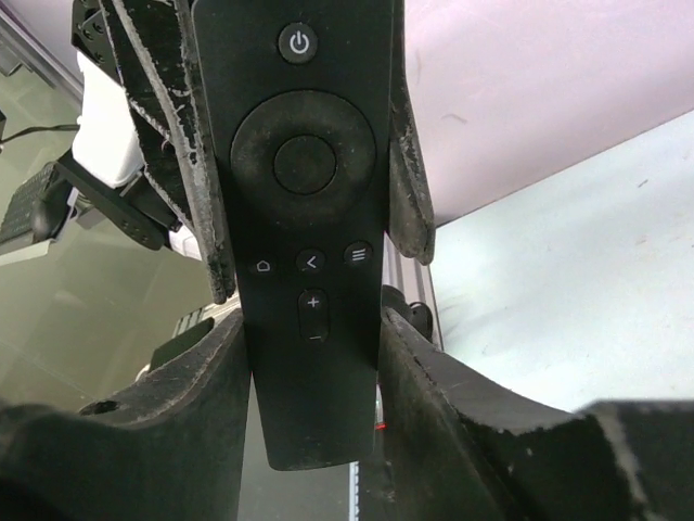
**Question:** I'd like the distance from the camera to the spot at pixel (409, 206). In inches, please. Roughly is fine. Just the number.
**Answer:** 4

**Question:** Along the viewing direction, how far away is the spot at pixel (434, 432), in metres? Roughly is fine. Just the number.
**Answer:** 0.07

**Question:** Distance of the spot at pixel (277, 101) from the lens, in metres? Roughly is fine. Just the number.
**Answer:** 0.09

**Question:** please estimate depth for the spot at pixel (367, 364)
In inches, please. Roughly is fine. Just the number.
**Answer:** 5

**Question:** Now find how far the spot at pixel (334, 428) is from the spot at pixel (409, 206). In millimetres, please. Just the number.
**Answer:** 78

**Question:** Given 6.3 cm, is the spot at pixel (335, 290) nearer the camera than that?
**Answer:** No

